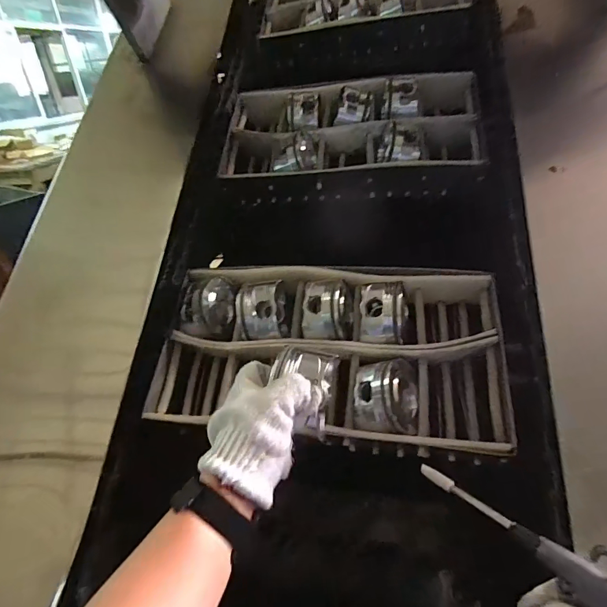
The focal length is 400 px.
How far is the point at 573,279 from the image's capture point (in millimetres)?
457

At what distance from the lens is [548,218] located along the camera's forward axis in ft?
1.54

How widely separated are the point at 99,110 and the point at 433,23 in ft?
2.12

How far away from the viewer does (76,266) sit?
23.72 inches

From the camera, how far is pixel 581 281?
17.70 inches

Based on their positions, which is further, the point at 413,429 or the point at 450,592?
the point at 450,592

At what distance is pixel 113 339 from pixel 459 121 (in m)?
0.65

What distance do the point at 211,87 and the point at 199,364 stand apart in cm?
46.3

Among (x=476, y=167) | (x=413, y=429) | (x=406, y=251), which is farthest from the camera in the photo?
(x=406, y=251)

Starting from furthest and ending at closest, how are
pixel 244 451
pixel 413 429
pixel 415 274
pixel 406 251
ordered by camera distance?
pixel 406 251 → pixel 415 274 → pixel 413 429 → pixel 244 451

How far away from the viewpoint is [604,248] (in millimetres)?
428

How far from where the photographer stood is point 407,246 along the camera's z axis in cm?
67.1

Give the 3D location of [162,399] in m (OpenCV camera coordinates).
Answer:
(-0.185, 0.126, 0.523)

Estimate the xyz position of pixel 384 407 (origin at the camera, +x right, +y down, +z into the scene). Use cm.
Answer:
(8.6, 11.1, 42.7)

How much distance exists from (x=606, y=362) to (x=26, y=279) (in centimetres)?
72.4

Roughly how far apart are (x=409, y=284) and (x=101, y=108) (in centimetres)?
53.1

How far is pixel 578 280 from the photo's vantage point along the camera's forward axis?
0.45 m

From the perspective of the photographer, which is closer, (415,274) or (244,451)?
(244,451)

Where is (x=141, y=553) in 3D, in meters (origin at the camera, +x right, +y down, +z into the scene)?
(-0.113, 0.175, 0.279)

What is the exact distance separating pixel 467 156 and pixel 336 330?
1.233 ft

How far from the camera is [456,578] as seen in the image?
727 millimetres

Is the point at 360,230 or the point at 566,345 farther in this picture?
the point at 360,230

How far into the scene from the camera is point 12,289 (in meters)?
0.54
